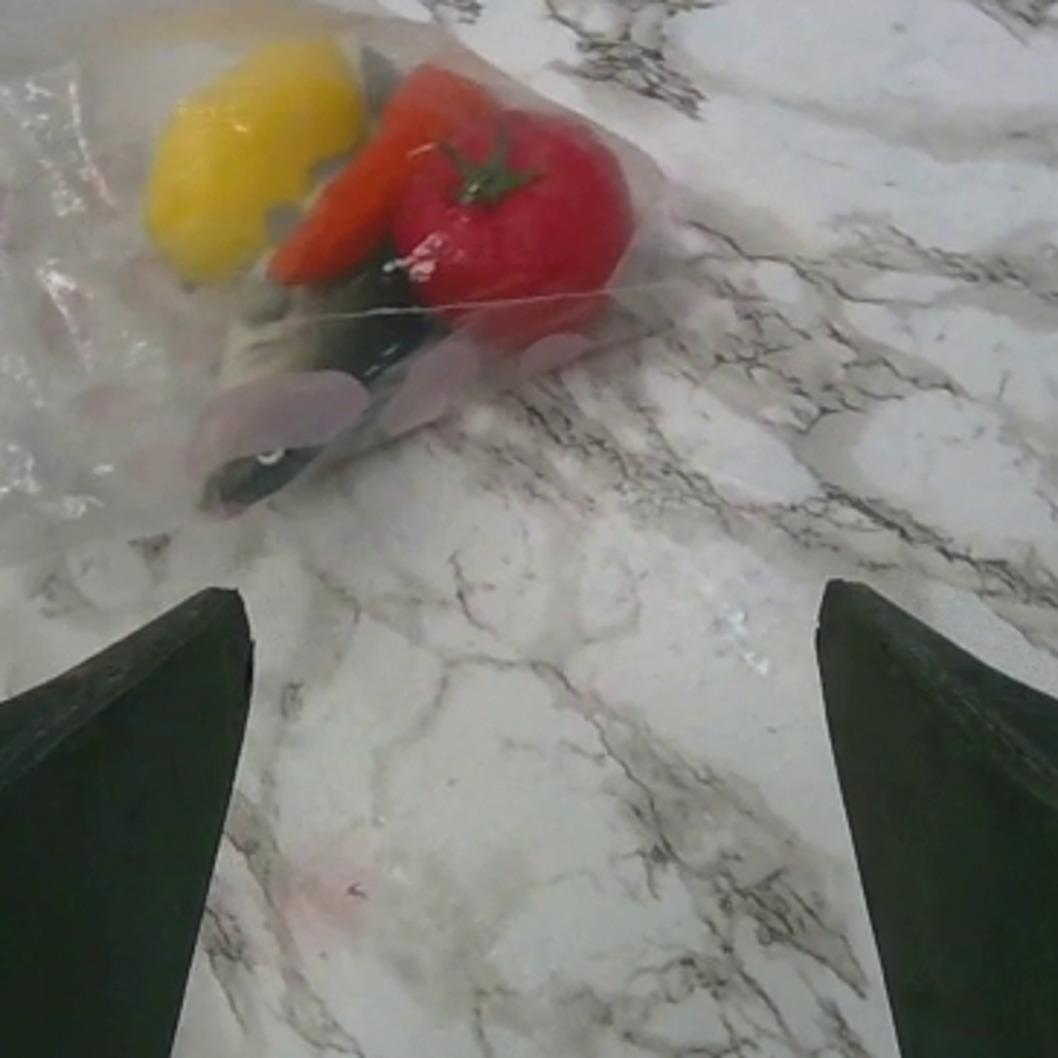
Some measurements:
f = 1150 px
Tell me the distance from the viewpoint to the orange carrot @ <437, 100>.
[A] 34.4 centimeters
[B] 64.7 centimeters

[A]

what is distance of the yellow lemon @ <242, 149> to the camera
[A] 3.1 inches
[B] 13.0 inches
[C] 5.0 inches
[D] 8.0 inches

[B]

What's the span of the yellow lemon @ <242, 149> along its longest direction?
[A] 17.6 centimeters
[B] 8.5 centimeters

[B]

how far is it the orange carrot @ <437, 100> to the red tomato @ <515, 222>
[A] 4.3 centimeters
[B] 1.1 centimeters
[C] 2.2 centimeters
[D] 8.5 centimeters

[A]

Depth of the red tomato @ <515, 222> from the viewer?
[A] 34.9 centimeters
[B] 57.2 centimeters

[A]

